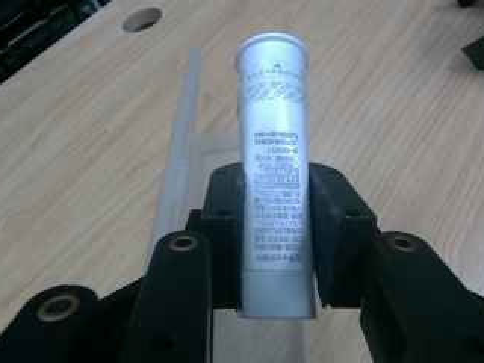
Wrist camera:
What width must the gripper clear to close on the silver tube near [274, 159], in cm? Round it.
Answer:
Something like 2 centimetres.
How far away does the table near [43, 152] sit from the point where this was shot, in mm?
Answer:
I'd say 288 millimetres.
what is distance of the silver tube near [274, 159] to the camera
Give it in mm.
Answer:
99 millimetres, roughly.
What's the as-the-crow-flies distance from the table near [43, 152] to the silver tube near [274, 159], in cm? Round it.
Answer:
It comes to 27 centimetres.
